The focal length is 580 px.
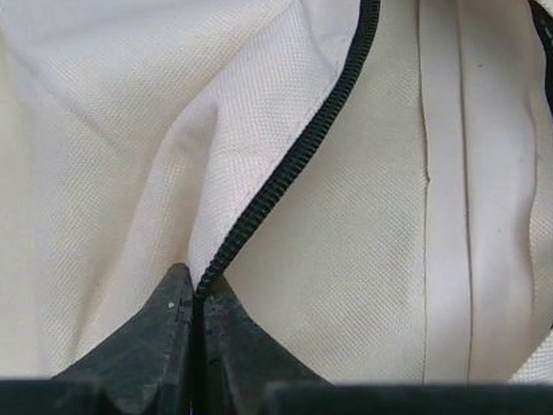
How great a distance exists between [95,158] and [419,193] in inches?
4.13

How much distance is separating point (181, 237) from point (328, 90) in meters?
0.06

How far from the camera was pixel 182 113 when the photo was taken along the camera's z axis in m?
0.15

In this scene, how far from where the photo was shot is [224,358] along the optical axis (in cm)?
8.7

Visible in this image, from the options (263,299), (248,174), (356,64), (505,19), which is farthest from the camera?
(505,19)

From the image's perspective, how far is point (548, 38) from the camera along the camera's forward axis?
192 millimetres

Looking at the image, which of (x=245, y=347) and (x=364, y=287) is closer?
(x=245, y=347)

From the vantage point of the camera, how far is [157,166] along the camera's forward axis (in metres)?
0.16

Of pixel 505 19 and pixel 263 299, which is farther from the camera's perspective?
pixel 505 19

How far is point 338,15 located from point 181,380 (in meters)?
0.12

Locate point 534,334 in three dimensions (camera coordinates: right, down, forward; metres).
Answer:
(0.078, 0.039, 0.185)

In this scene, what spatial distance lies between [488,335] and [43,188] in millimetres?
144

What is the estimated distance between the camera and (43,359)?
178mm

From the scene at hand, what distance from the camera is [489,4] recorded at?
0.21 metres

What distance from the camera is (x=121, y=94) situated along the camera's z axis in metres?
0.16

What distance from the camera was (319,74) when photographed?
0.14 m

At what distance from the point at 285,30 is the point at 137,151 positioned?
0.174 feet

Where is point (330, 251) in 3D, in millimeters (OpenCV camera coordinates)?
(17, 14, 189)

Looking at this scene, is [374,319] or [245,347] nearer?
[245,347]

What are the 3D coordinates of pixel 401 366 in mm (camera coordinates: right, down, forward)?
(38, 49, 185)

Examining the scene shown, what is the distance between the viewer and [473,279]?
0.623 feet

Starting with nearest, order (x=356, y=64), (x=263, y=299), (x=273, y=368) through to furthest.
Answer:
(x=273, y=368)
(x=356, y=64)
(x=263, y=299)

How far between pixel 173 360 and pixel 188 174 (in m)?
0.08
